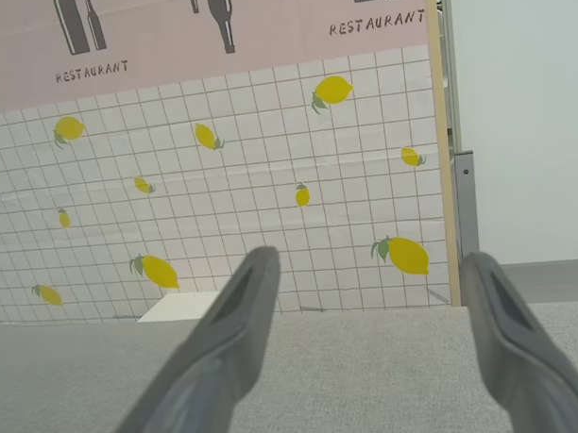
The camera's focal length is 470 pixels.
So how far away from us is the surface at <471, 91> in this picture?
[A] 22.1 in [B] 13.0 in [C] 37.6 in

C

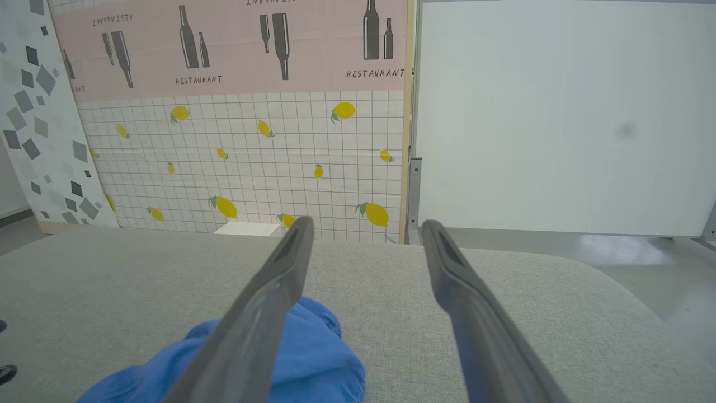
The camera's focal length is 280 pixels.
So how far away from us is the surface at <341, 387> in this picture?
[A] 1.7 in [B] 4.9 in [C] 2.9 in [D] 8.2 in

D

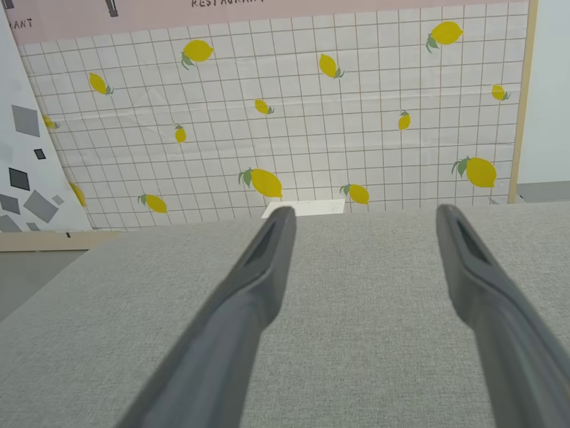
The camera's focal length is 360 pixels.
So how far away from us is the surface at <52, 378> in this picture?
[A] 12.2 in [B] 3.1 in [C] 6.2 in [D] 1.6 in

A

